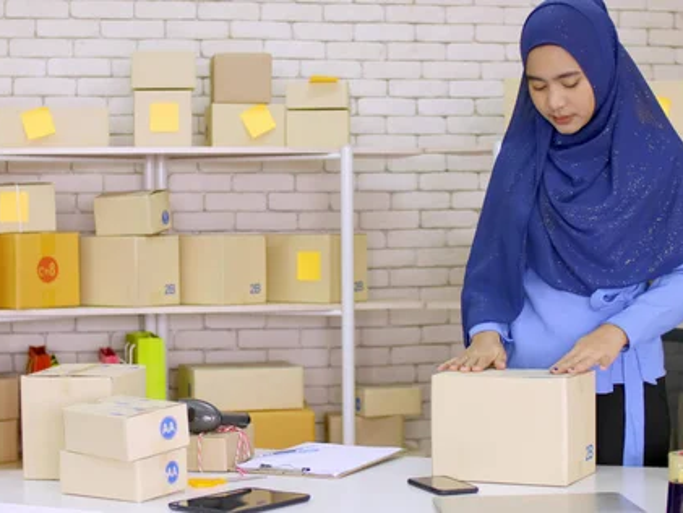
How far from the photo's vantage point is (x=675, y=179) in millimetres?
2482

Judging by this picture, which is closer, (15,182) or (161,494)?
(161,494)

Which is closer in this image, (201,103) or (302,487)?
(302,487)

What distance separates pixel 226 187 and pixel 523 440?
112 inches

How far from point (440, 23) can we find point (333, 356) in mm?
1338

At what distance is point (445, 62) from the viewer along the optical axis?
16.4ft

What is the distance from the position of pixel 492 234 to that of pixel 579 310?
24 cm

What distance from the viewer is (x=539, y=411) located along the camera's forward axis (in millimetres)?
2192

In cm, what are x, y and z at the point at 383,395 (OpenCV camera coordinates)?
(15, 50, 468)

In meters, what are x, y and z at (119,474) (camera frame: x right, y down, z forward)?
(-0.37, 0.36, 2.19)

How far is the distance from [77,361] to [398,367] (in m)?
1.21

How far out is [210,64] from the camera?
4.70 meters

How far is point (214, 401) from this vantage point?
178 inches

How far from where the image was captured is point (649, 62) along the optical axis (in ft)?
16.7

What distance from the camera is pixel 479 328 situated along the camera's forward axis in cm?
257

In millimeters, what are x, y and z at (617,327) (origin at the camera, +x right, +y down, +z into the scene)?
(502, 128, 2379)

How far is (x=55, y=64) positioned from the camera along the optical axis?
4809 millimetres

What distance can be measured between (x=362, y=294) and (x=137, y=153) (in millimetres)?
931

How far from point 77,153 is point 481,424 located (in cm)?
248

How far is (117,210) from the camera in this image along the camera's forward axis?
173 inches

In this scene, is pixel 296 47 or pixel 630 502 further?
pixel 296 47
